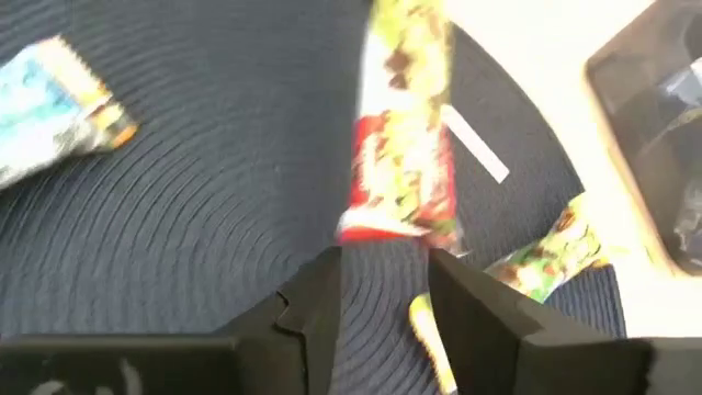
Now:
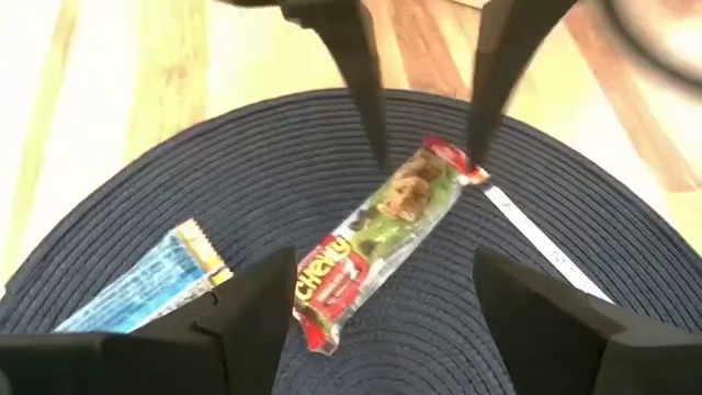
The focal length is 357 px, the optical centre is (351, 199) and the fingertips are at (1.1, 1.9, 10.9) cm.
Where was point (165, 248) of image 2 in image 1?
[20, 72]
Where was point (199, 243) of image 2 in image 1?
[69, 70]
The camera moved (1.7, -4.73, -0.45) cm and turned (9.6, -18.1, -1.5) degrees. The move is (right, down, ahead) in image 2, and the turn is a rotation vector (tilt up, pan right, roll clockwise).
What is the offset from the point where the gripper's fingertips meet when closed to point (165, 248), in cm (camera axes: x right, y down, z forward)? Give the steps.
In image 1: (20, 72)
Lens distortion: small
Without the rotation = (20, 72) rotated by (-9.6, 18.1, 1.5) degrees = (196, 148)
Shift in y = 148 − 248 = -100 px
Pixels from centre = 148 − 199 = -51 px
Depth = (focal length × move down − pixels from centre × move ahead) / shift = (357 × (-4.73) − (-51) × (-0.45)) / (-100) = (-1688.61 − 22.95) / (-100) = -1711.56 / (-100) = 17.1 cm
Right of the camera = (x − centre x) × depth / focal length = (165 − 351) × 17.1 / 357 = -8.9 cm
Down from the camera = (y − centre y) × depth / focal length = (248 − 199) × 17.1 / 357 = 2.3 cm
Offset = (right, down, depth) − fingertips = (-8.9, 2.3, 17.1) − (1.1, 1.9, 10.9) = (-10.0, 0.4, 6.2) cm
If I closed now, would that point be between the fingertips? no
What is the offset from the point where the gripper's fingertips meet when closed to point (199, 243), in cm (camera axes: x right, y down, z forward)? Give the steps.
In image 1: (69, 70)
Lens distortion: small
Without the rotation = (69, 70) rotated by (-9.6, 18.1, 1.5) degrees = (229, 145)
Shift in y = 145 − 243 = -98 px
Pixels from centre = 145 − 199 = -54 px
Depth = (focal length × move down − pixels from centre × move ahead) / shift = (357 × (-4.73) − (-54) × (-0.45)) / (-98) = (-1688.61 − 24.3) / (-98) = -1712.91 / (-98) = 17.5 cm
Right of the camera = (x − centre x) × depth / focal length = (199 − 351) × 17.5 / 357 = -7.5 cm
Down from the camera = (y − centre y) × depth / focal length = (243 − 199) × 17.5 / 357 = 2.2 cm
Offset = (right, down, depth) − fingertips = (-7.5, 2.2, 17.5) − (1.1, 1.9, 10.9) = (-8.6, 0.3, 6.6) cm
If I closed now, would that point be between the fingertips? no
